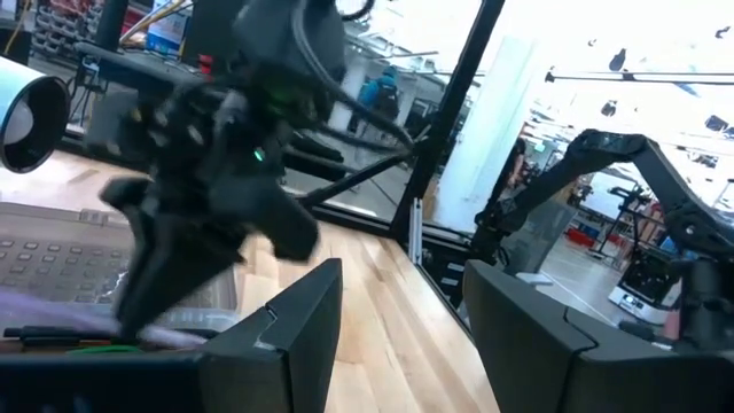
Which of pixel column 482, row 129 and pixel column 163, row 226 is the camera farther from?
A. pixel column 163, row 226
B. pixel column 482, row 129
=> B
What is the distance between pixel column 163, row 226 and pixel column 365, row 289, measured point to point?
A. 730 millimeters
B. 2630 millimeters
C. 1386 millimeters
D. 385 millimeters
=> D
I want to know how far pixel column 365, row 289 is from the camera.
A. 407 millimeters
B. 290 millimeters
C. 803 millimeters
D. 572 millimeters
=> D
